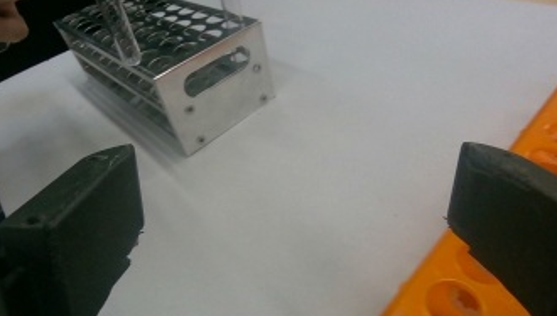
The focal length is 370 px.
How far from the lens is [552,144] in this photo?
0.177 m

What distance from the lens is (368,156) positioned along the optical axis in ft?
0.867

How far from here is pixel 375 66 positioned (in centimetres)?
34.8

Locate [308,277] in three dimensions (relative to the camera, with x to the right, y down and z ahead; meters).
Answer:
(0.016, 0.067, 0.204)

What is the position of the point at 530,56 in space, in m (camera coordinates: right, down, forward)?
(0.214, -0.086, 0.315)

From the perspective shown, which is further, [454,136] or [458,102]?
[458,102]

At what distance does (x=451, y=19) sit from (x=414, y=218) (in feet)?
0.873

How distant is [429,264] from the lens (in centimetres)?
14.5

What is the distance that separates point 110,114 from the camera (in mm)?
376

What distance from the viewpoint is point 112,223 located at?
0.255ft

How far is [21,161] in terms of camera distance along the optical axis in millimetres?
344

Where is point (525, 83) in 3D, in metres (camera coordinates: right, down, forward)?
(0.193, -0.058, 0.291)

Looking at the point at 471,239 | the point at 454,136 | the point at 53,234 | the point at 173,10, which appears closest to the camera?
the point at 53,234

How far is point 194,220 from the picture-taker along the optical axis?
0.821ft

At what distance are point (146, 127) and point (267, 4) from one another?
0.274 m

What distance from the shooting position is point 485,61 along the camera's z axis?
1.058ft

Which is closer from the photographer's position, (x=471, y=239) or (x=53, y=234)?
(x=53, y=234)

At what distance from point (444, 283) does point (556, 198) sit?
0.083m

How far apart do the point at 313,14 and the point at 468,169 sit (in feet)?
1.372

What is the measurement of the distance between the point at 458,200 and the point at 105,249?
0.081 m

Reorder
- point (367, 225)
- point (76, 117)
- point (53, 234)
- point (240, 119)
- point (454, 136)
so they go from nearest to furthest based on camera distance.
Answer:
point (53, 234) → point (367, 225) → point (454, 136) → point (240, 119) → point (76, 117)

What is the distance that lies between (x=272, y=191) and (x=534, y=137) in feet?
0.503

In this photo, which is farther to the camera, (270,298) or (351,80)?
(351,80)
